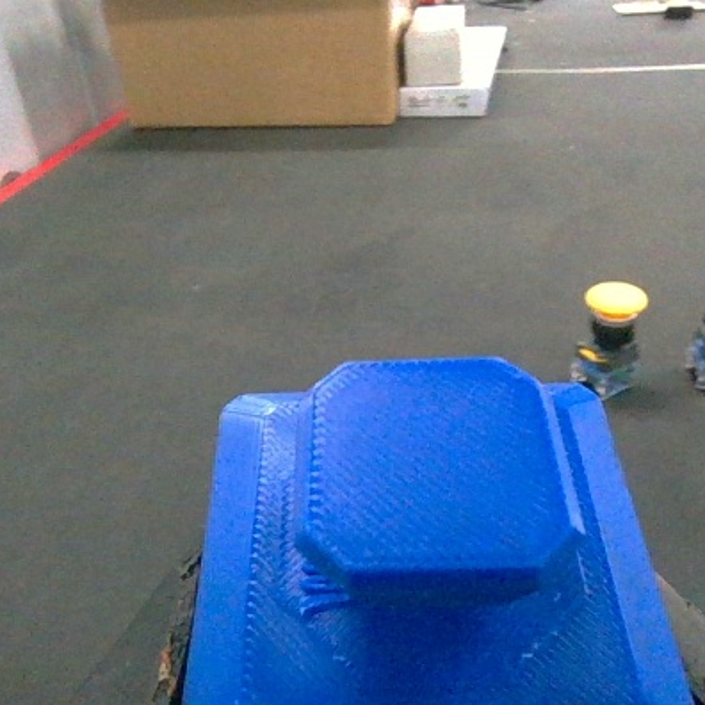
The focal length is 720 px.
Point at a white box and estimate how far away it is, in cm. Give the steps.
Position in the image: (433, 38)
Edge pixels: (405, 46), (461, 46)
Size in pixels = 461 - 405 = 56 px
Actual size ≈ 8.9 cm
Distance = focal length * actual size / size in pixels = 720 * 8.9 / 56 = 114.4 cm
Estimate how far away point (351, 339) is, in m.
0.622
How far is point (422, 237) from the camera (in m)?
0.793
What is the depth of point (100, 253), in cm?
82.7
